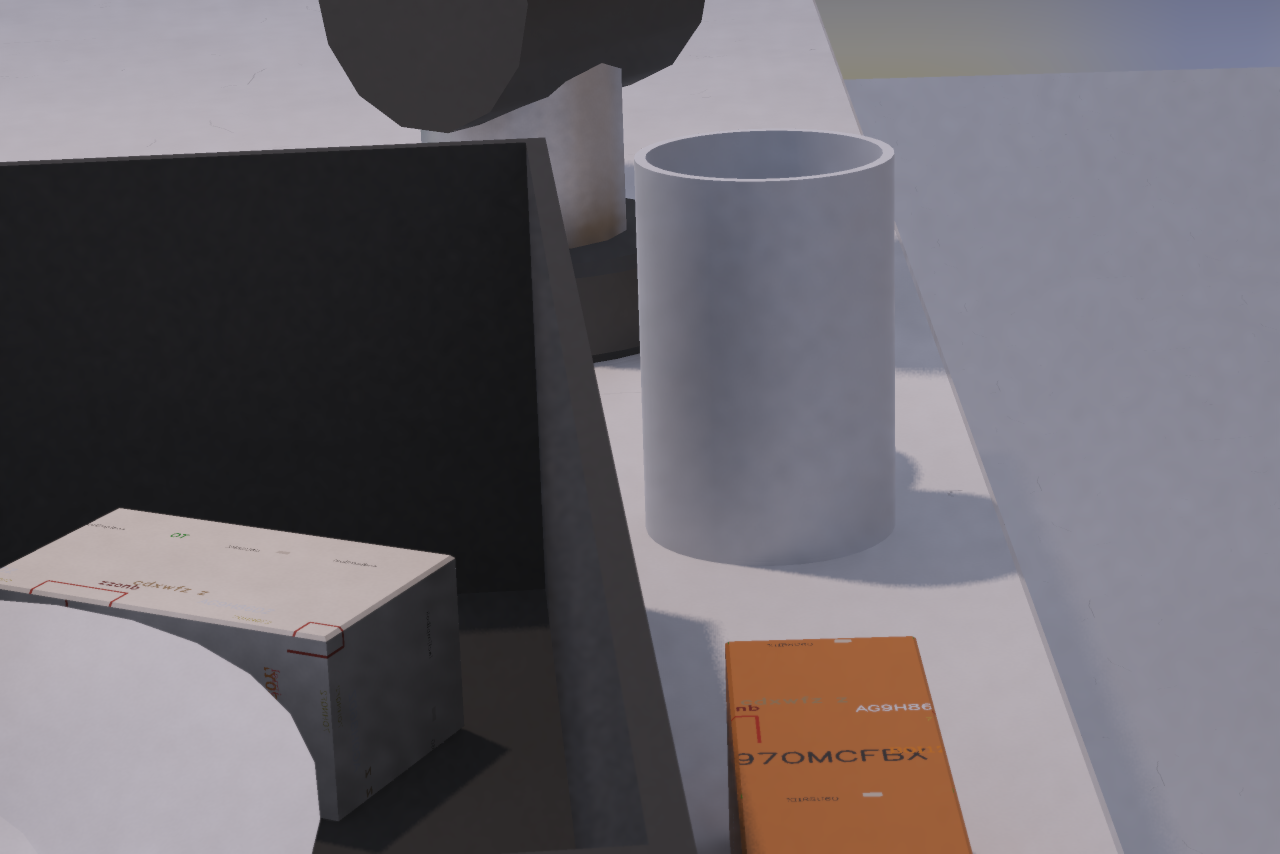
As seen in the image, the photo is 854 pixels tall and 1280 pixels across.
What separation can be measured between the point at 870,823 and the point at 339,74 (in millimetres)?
1058

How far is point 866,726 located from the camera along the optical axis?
1.662 feet

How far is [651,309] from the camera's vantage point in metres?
0.717

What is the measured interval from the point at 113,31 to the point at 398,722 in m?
1.133

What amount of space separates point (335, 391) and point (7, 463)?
8.4cm

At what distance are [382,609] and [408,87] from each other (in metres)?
0.358

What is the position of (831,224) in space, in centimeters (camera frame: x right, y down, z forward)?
(4.9, -5.2, 69.4)

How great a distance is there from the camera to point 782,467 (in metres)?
0.710

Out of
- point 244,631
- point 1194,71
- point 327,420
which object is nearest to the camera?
point 244,631

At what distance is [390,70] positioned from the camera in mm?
902

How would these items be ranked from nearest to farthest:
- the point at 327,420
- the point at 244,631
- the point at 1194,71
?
the point at 244,631, the point at 327,420, the point at 1194,71

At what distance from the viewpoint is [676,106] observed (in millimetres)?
1352

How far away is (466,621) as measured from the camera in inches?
26.69

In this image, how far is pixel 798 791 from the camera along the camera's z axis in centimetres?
48.0

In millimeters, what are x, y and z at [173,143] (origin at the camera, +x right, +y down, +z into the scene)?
(-224, -136, 1300)

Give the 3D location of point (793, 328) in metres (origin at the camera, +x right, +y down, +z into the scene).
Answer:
(0.040, -0.025, 0.699)

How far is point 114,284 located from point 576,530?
24.6 cm

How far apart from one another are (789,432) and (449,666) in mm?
141

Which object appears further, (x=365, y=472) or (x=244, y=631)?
(x=365, y=472)

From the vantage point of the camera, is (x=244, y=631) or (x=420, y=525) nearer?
(x=244, y=631)

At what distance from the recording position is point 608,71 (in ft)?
3.008

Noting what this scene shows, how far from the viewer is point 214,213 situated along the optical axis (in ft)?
2.175
